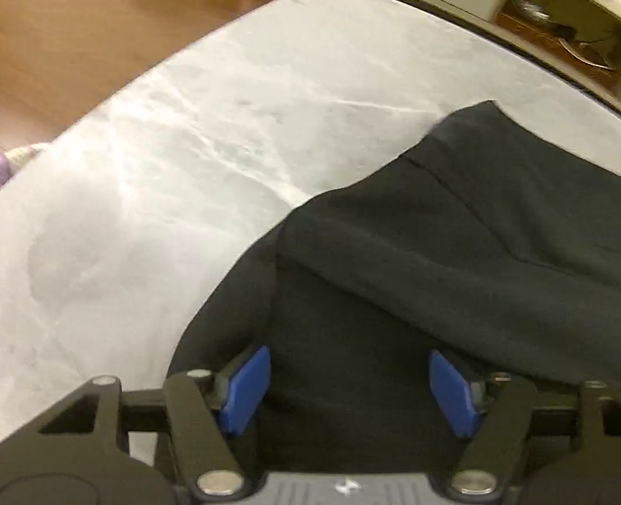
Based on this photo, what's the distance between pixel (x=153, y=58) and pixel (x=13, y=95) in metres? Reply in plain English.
Pixel (x=13, y=95) lies at a distance from pixel (x=153, y=58) of about 0.439 m.
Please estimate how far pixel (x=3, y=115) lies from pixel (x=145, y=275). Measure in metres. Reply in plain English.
From pixel (x=3, y=115) to pixel (x=145, y=275) it is 1.109 m.
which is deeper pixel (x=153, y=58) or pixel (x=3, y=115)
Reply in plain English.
Depth comparison of pixel (x=153, y=58) and pixel (x=3, y=115): the farther is pixel (x=153, y=58).
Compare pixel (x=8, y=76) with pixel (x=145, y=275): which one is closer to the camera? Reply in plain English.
For pixel (x=8, y=76) versus pixel (x=145, y=275), closer to the camera is pixel (x=145, y=275).
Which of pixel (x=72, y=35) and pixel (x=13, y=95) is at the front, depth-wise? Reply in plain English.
Of pixel (x=72, y=35) and pixel (x=13, y=95), nearest the camera position is pixel (x=13, y=95).
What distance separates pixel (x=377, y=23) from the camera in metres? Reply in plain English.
From the viewpoint of this photo, pixel (x=377, y=23) is 0.382 m away.
